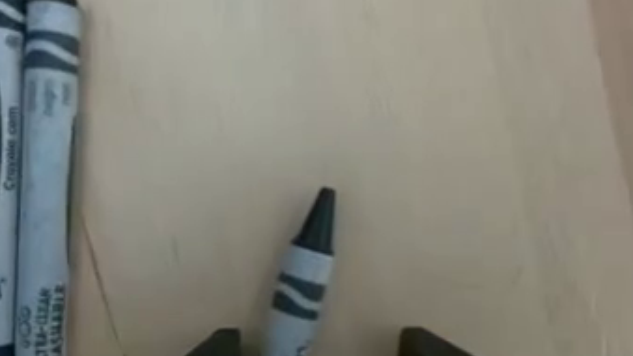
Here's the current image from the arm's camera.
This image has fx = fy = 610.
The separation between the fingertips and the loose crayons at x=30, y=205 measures 2.3 inches.
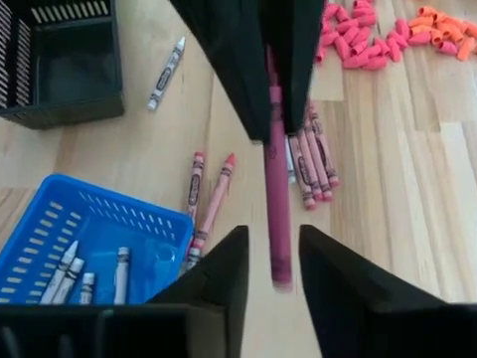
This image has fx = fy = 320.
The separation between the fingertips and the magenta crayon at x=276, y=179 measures 0.8 inches.
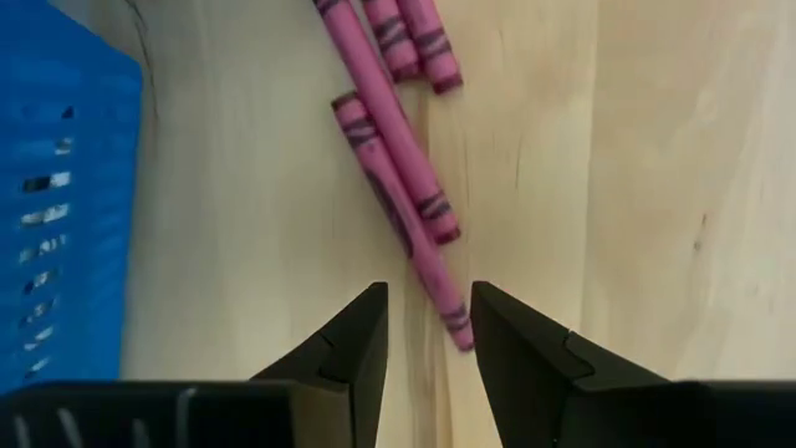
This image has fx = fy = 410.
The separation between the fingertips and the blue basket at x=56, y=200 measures 3.5 inches.
